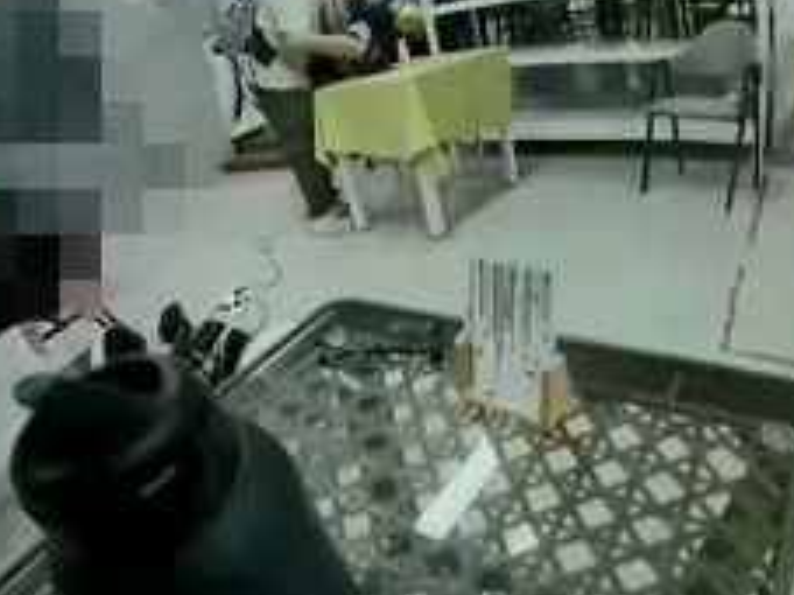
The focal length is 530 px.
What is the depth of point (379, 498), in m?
0.43
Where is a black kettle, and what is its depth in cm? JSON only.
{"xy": [176, 512], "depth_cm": 19.3}
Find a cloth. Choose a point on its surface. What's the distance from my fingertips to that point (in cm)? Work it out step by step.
Where the fingertips would meet: at (377, 592), depth ≈ 10.7 cm
Cloth: at (424, 103), depth ≈ 206.2 cm
Forward = object depth - fingertip depth = 206.2 - 10.7 = 195.5 cm
Right of the fingertips ≈ 6.6 cm
Down from the fingertips ≈ -104.7 cm
Distance = sqrt(forward^2 + right^2 + down^2) = sqrt(195.5^2 + 6.6^2 + (-104.7)^2) = 221.9 cm
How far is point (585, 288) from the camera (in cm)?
181.8
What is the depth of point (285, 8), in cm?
215.3
